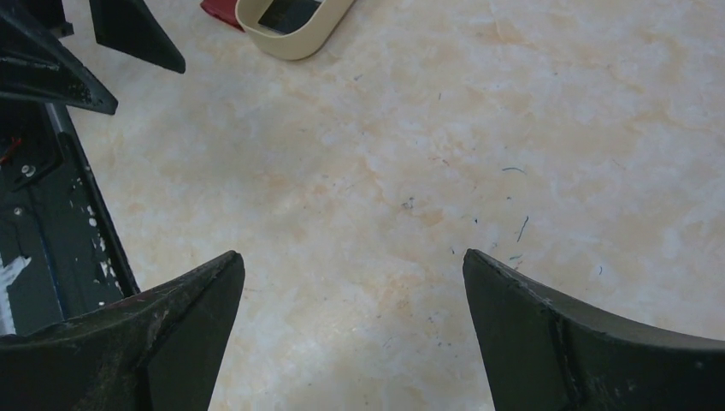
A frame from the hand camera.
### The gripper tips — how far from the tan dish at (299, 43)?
319 mm.

